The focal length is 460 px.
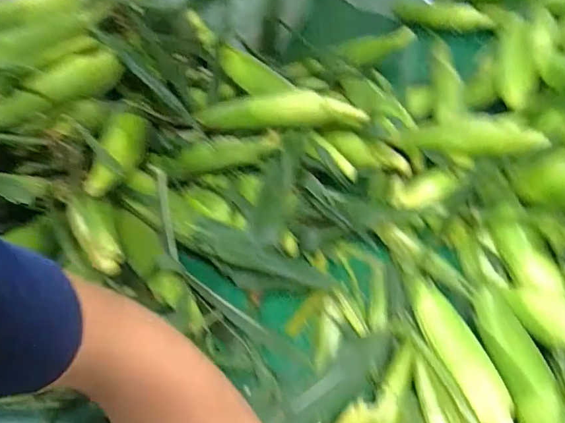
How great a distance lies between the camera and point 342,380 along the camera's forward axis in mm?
508

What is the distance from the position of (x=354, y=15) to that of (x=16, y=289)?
110.5 centimetres

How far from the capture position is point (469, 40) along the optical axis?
3.350 feet

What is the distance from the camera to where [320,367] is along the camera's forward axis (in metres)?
0.540

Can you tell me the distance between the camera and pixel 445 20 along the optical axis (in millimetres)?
962

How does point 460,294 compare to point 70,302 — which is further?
point 460,294

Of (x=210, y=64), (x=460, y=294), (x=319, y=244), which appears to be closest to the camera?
(x=460, y=294)

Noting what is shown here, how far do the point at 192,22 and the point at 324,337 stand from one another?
53.0 centimetres

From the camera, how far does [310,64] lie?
895mm

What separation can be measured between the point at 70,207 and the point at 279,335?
317 mm

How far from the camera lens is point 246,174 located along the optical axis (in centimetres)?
72.0

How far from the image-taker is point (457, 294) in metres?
0.575

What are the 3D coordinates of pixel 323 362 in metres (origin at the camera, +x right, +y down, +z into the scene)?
(0.049, 0.183, 0.545)

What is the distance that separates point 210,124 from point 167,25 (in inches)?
6.30

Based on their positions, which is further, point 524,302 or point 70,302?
point 524,302

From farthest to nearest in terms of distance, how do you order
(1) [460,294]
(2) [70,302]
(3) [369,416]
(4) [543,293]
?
(1) [460,294], (4) [543,293], (3) [369,416], (2) [70,302]

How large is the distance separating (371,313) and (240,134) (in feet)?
1.095

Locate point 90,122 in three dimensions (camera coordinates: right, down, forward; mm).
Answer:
(-258, -118, 648)

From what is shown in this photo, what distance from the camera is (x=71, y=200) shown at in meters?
0.624

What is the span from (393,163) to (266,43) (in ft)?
1.242

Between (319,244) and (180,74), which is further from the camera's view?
(180,74)

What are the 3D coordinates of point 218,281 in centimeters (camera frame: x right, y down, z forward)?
(-9.1, 10.1, 66.1)

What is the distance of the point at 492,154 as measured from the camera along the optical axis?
64.9 cm
